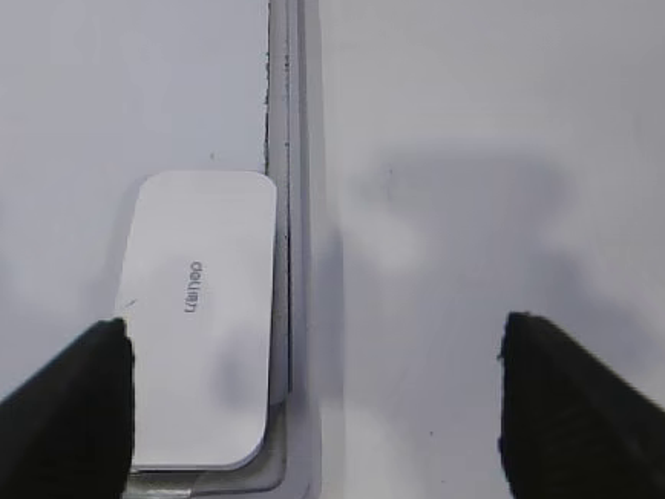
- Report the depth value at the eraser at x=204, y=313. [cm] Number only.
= 28.7
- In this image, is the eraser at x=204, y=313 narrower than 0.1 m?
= Yes.
